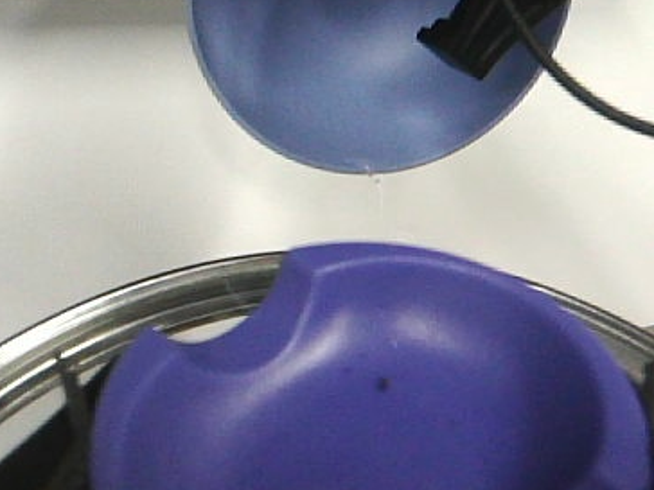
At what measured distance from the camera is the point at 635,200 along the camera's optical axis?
0.664 meters

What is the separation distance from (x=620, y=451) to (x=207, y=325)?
0.329 ft

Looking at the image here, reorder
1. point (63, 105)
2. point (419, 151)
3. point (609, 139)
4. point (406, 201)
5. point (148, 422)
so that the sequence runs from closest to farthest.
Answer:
point (148, 422) → point (419, 151) → point (63, 105) → point (406, 201) → point (609, 139)

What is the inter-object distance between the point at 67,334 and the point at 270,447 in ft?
0.281

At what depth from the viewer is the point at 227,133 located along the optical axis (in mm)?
513

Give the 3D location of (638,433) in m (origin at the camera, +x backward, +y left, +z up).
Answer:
(-0.097, -0.034, -0.020)

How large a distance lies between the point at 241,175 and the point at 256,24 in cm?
19.8

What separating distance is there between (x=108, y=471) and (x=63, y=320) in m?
0.088

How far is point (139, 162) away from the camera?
0.497 m

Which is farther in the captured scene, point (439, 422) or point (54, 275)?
point (54, 275)

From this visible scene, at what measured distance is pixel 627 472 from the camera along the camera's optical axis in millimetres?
94

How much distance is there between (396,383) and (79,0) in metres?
0.398

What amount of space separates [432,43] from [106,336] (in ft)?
0.583

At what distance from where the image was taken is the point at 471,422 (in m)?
0.105

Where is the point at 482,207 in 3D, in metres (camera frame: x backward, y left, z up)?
(-0.606, -0.107, 0.026)

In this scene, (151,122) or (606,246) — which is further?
(606,246)

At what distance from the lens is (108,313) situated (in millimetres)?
178

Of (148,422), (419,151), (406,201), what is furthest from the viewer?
(406,201)

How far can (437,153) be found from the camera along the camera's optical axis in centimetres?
33.8

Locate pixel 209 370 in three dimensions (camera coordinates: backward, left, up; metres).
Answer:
(-0.104, 0.013, -0.014)

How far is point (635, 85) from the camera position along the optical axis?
625 millimetres

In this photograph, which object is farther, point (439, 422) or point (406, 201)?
point (406, 201)

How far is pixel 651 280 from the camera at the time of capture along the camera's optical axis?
27.65 inches
